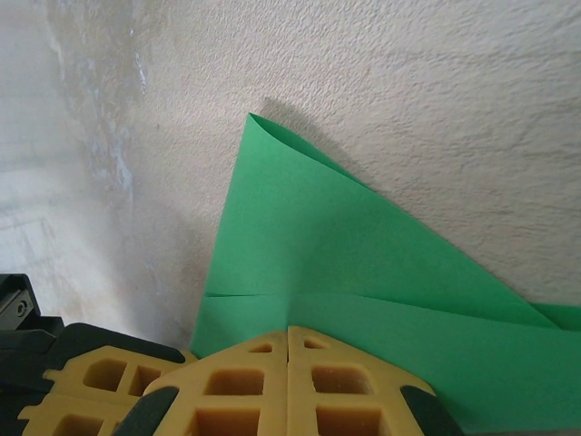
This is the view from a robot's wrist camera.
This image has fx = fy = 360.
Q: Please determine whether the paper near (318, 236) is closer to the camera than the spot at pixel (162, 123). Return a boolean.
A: true
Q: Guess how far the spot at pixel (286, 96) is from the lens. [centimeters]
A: 7.6
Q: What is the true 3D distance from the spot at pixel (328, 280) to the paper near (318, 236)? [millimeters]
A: 10
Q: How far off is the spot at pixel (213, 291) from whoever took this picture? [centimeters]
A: 11.0
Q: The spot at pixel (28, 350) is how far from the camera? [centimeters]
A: 10.3
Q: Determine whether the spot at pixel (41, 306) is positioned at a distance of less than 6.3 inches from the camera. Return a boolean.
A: false
